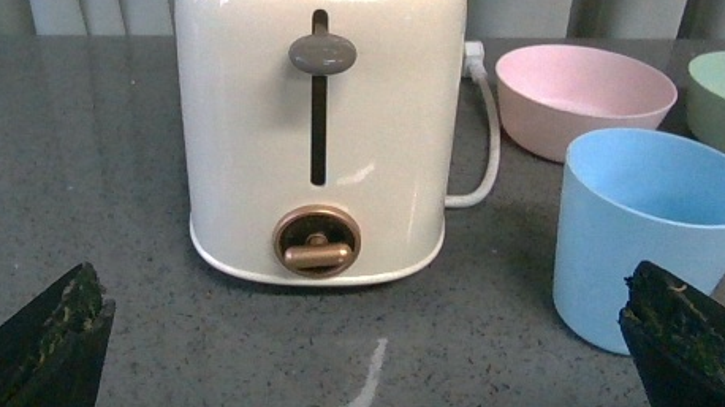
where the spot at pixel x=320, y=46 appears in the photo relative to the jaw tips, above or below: Above.
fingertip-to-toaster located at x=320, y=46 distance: 5.2 inches.
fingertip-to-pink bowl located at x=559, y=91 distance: 17.3 inches.
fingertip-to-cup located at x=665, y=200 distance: 10.1 inches.
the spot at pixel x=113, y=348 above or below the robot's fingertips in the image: Below.
